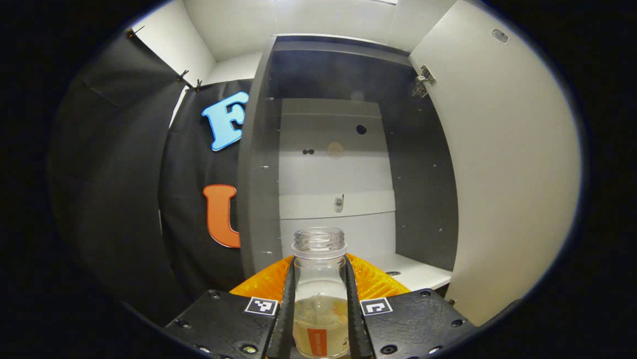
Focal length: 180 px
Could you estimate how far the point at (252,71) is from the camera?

141.6 cm

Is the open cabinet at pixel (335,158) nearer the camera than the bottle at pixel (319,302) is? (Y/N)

N

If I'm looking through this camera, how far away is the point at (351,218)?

47.8 cm

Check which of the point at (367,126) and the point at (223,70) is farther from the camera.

the point at (223,70)

